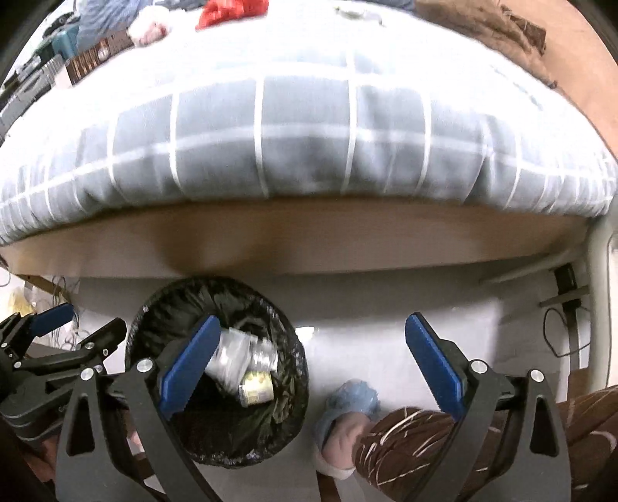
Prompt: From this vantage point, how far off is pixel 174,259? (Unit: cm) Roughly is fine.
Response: 26 cm

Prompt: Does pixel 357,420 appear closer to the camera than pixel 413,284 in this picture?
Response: yes

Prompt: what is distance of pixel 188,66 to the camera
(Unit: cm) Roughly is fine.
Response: 9 cm

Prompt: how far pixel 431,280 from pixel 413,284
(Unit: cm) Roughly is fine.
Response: 6 cm

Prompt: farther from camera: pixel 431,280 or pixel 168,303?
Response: pixel 431,280

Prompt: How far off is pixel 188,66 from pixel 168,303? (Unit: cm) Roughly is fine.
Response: 33 cm

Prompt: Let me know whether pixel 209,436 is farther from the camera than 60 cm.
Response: no

